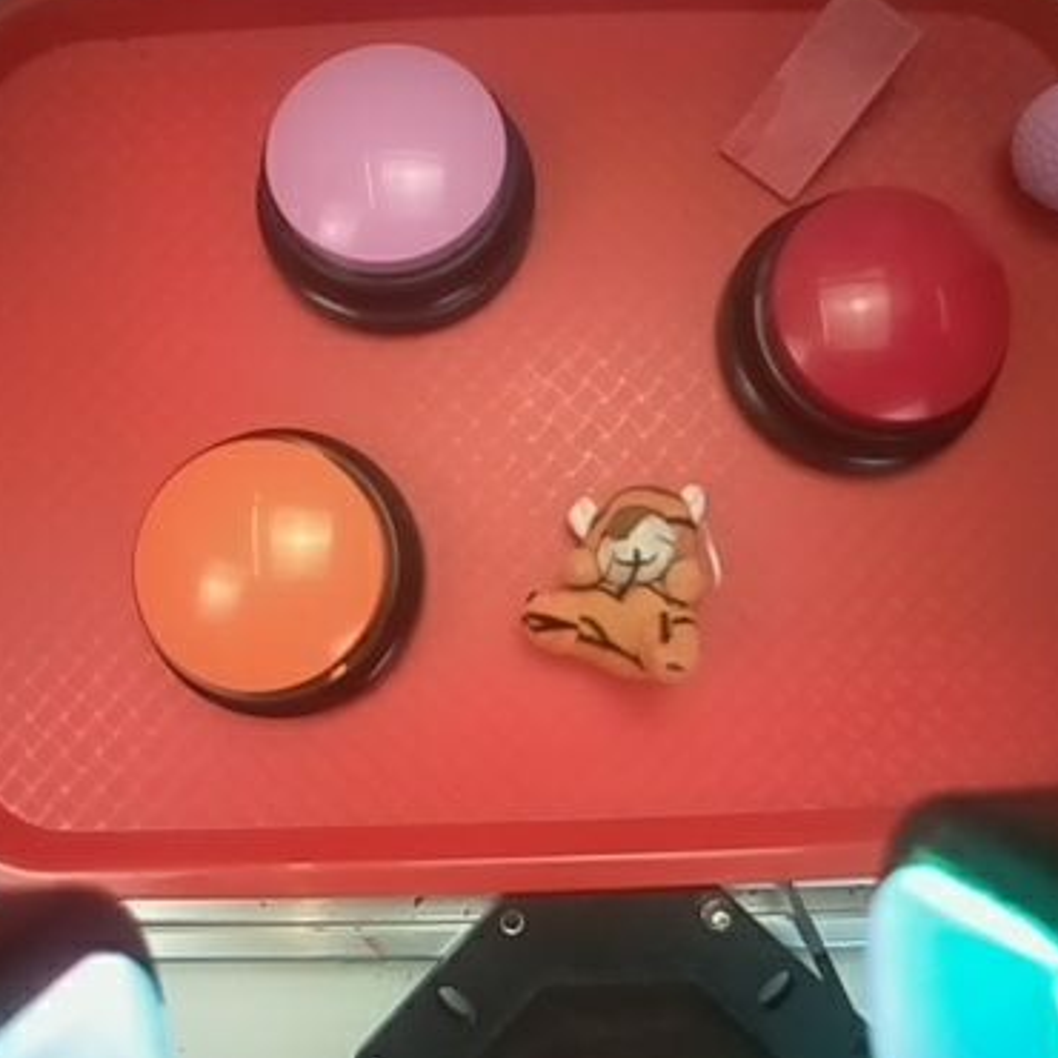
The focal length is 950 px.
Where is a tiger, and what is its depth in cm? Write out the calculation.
Position in the image: (636, 576)
Opposite edges: (605, 666), (642, 487)
Span in pixels = sqrt((642 - 605)**2 + (666 - 487)**2) = 183 px
Actual span ~ 5.3 cm
Depth = focal length * actual span / span in pixels = 950 * 5.3 / 183 = 27.5 cm
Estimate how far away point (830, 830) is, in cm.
28.2
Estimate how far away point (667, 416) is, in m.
0.298
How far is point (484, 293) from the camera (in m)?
0.295
